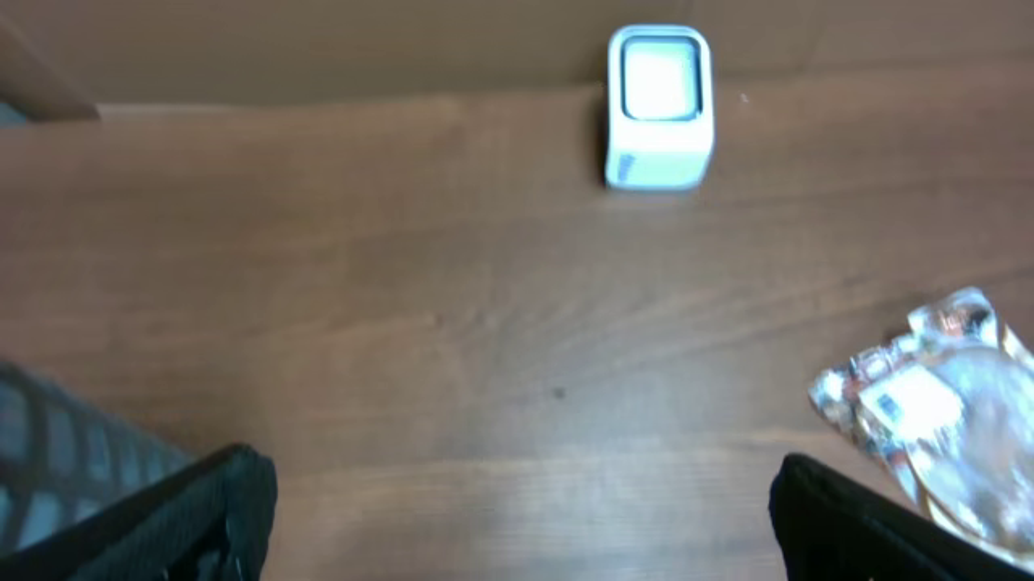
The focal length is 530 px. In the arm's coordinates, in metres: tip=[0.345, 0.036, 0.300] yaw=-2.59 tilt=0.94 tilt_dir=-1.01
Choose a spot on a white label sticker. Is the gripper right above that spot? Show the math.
White label sticker: at (910, 401)
Going straight down, the gripper lands at: (518, 543)
Offset right in the image ≈ 0.285 m
Offset up in the image ≈ 0.095 m
Image right, in the arm's axes = (cos(yaw), sin(yaw)) = (cos(-2.59), sin(-2.59)) = (-0.852, -0.524)
Image up, in the arm's axes = (-sin(yaw), cos(yaw)) = (0.524, -0.852)
Move = offset right × image right + offset up × image up = 0.285 × (-0.852, -0.524) + 0.095 × (0.524, -0.852) = (-0.193, -0.230) m
New position = tip + move = (0.345, 0.036) + (-0.193, -0.230) = (0.152, -0.194) m
Length of the move = √((-0.193)² + (-0.230)²) = 0.300 m
Lined up (within 0.02 m)? 0.300 ≥ 0.02, so no
